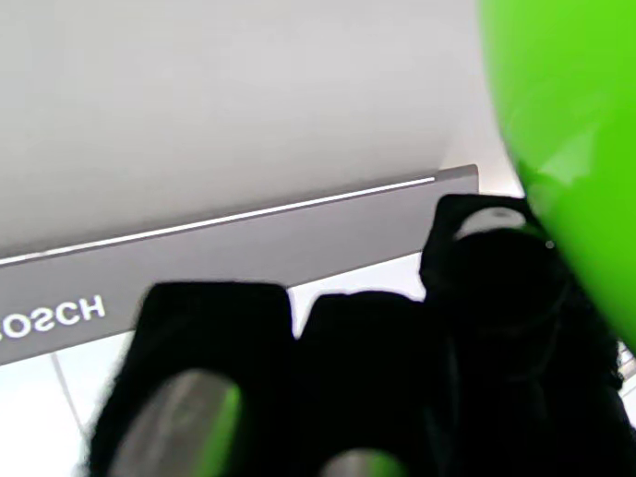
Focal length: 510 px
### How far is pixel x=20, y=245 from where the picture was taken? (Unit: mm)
approx. 316 millimetres

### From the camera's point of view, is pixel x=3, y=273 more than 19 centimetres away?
yep

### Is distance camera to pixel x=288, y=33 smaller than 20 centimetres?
nope

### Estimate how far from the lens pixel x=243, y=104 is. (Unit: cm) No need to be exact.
approx. 32 centimetres

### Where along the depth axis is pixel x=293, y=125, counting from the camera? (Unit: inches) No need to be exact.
approx. 13 inches

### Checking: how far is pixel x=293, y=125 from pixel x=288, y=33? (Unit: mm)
approx. 56 millimetres

